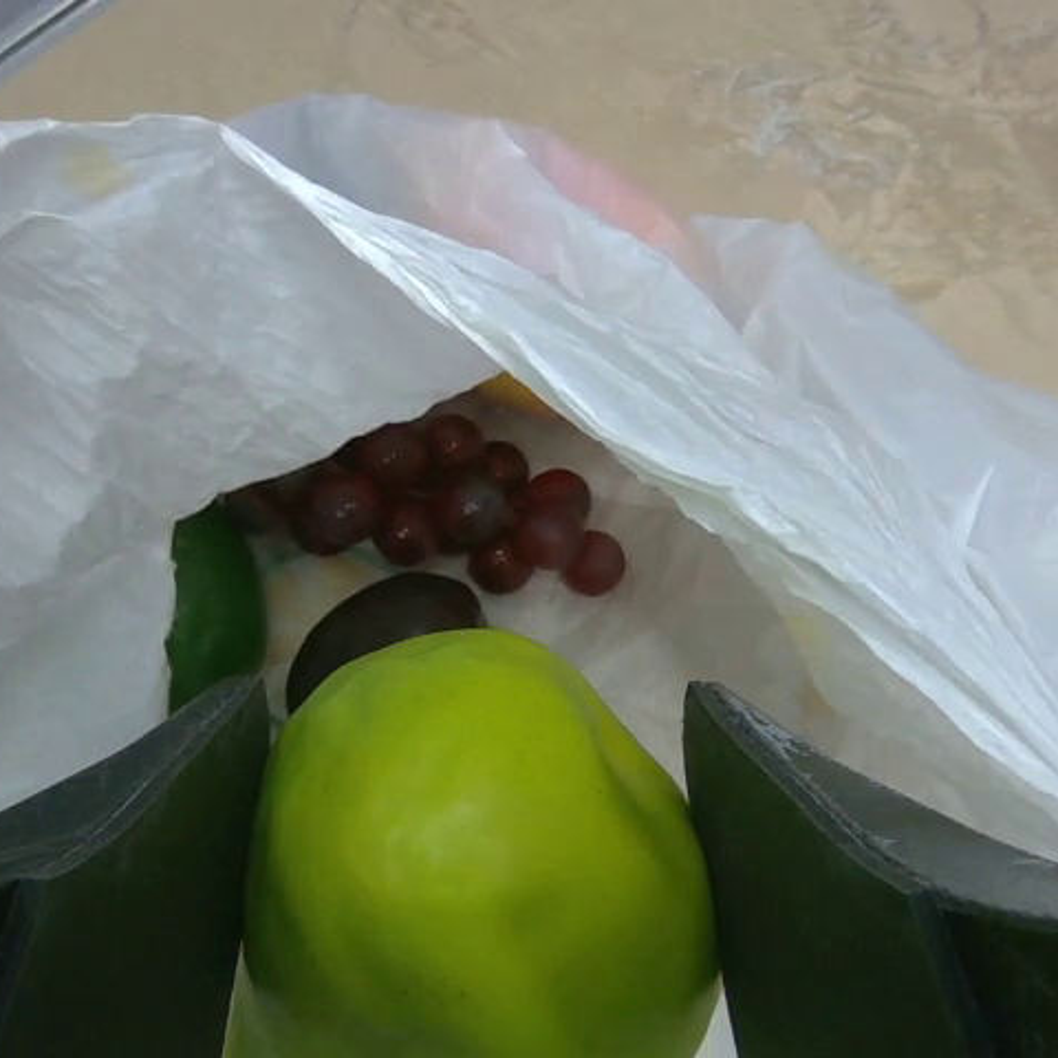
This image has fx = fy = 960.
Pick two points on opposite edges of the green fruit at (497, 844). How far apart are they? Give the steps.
True size ≈ 5.4 cm
Edges: (254, 844), (695, 844)
Size in the image = 695 − 254 = 441 px
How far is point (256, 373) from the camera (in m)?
0.17
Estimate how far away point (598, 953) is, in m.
0.10
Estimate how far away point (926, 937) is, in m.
0.07
